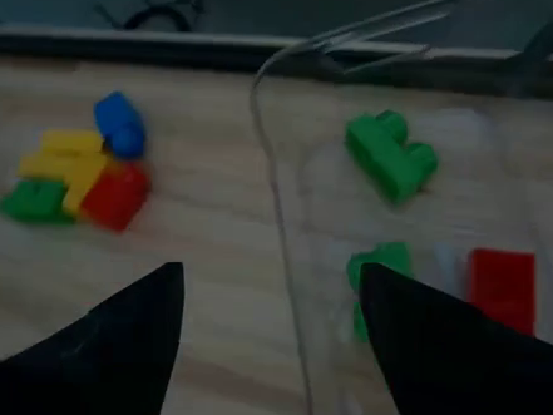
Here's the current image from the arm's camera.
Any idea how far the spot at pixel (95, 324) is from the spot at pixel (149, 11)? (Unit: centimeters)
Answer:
approx. 181.8 cm
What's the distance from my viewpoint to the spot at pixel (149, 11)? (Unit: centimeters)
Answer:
approx. 161.7 cm
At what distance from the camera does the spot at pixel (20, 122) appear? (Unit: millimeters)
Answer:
approx. 426 mm
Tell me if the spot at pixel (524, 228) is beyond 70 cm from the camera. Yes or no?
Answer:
no
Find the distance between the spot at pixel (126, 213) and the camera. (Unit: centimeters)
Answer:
approx. 34.7 cm
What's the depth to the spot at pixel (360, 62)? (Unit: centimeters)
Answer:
approx. 34.6 cm
